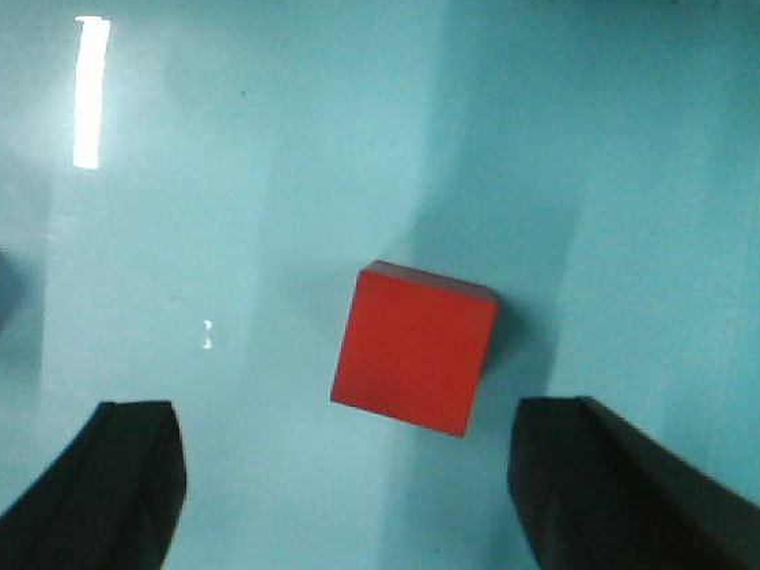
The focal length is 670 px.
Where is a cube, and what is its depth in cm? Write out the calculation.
Position in the image: (418, 333)
Opposite edges: (346, 329), (481, 363)
Span in pixels = √((481 − 346)² + (363 − 329)²) = 139 px
Real span ≈ 3.4 cm
Depth = focal length × real span ÷ span in pixels = 670 × 3.4 ÷ 139 = 16.4 cm
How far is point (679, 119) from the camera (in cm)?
18.7
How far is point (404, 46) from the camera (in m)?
0.197
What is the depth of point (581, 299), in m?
0.195
